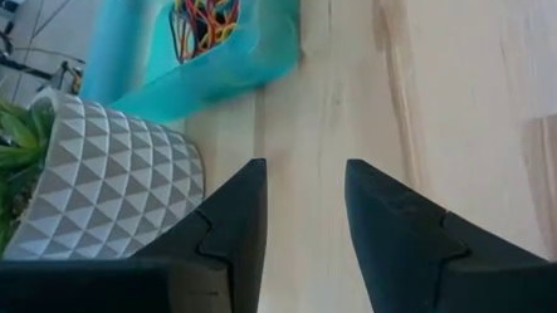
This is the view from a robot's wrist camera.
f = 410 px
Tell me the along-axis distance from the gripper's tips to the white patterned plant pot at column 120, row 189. about 14.4 centimeters
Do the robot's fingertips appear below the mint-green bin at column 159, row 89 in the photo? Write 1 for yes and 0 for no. 1
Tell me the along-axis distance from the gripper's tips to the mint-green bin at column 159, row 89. about 20.7 centimeters
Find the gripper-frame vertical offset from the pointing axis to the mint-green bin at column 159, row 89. down by 4.2 centimeters
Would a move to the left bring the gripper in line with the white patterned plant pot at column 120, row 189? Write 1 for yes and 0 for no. 1
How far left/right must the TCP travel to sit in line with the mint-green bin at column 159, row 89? left by 9.8 centimeters
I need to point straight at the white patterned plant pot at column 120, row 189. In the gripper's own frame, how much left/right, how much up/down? left by 11.3 centimeters; down by 9.3 centimeters
